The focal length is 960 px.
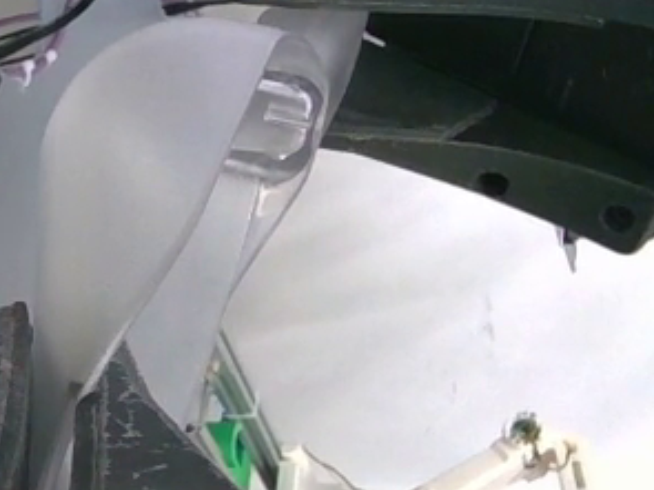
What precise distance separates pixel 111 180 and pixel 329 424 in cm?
195.3

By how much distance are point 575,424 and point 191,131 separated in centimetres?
192.1

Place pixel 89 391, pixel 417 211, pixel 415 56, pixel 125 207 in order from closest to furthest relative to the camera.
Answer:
pixel 89 391, pixel 125 207, pixel 415 56, pixel 417 211

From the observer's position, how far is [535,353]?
1822mm

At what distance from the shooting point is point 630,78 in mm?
259

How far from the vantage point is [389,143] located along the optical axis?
261mm

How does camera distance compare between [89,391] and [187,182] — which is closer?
[89,391]

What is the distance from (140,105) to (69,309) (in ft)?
0.12

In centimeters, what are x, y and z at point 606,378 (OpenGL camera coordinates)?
(48.2, -23.7, -186.3)

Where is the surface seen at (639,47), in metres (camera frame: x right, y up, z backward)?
(0.074, 0.048, -0.254)

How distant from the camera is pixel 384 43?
10.75 inches

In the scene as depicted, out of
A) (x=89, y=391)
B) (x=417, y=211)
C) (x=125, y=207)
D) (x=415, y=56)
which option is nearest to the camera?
(x=89, y=391)

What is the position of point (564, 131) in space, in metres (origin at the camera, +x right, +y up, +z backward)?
(0.060, 0.030, -0.272)

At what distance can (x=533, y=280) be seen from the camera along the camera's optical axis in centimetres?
168.6

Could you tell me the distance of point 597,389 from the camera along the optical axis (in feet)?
6.18

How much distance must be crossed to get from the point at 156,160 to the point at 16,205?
477 millimetres

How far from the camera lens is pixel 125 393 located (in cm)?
10.4

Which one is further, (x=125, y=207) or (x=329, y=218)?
(x=329, y=218)

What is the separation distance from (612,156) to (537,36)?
0.04 meters

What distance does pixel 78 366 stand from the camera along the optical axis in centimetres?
11.0

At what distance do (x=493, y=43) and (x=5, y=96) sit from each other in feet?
1.30

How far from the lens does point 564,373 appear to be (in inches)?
73.11
